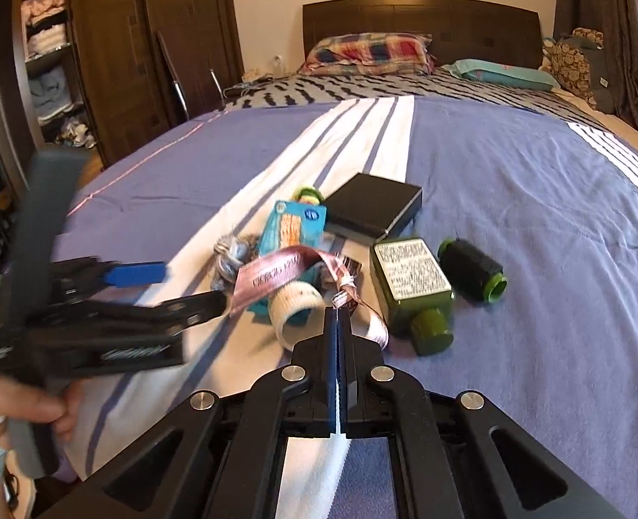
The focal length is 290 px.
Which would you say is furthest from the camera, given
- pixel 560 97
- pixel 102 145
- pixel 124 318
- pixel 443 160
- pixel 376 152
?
pixel 102 145

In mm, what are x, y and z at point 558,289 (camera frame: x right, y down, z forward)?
(169, 24, 153)

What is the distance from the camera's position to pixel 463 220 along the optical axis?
0.768ft

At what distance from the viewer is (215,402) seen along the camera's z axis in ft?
0.218

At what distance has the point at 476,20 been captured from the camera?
1.026 meters

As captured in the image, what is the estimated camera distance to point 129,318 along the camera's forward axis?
0.122m

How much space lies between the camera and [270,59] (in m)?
1.652

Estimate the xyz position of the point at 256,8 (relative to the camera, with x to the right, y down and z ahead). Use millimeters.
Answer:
(-462, -1732, 1415)

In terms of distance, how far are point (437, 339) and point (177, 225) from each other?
0.293 metres

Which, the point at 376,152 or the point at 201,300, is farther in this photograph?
the point at 376,152

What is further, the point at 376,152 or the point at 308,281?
the point at 376,152

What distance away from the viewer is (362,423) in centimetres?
6.6

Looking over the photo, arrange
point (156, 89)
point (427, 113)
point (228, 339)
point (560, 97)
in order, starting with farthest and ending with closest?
point (156, 89), point (560, 97), point (427, 113), point (228, 339)

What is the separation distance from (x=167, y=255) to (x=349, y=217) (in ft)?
0.600

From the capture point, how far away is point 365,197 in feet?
0.800

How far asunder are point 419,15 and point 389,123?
1378mm

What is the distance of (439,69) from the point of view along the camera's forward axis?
3.814 ft

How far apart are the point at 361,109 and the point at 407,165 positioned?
347 mm

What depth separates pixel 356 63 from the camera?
1168 millimetres

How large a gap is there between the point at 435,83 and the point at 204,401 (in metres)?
1.164

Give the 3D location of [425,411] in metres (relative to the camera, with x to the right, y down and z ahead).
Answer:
(0.026, 0.038, 0.061)

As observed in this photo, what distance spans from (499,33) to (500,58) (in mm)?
162
